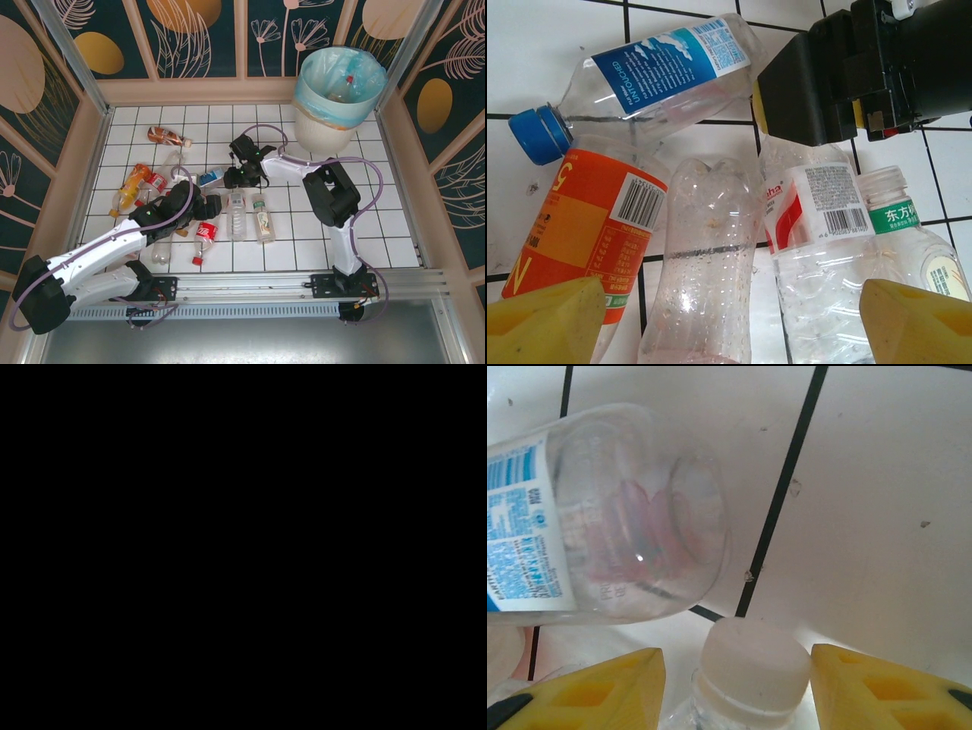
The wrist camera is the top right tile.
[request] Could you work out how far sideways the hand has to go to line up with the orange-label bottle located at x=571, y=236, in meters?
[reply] left 0.073 m
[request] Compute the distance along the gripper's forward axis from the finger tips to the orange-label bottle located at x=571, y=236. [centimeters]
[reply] 4.2 cm
